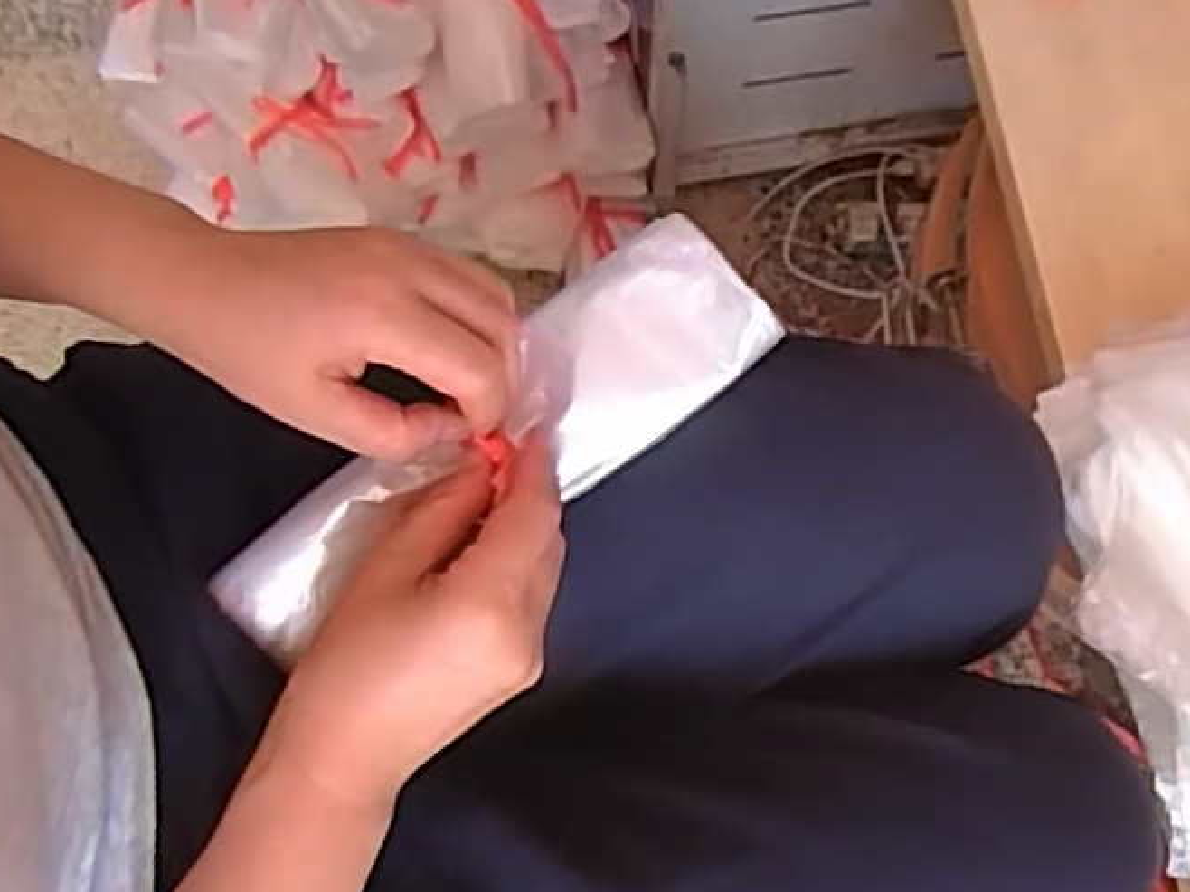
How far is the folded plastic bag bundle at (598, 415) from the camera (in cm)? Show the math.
Opposite edges: (253, 643), (735, 272)
Physical size ≈ 23.1 cm
Size in the image = √((735 − 253)² + (643 − 272)²) = 608 px
Focal length ≈ 1190 px
Distance = focal length × physical size ÷ size in the image = 1190 × 23.1 ÷ 608 = 45.2 cm
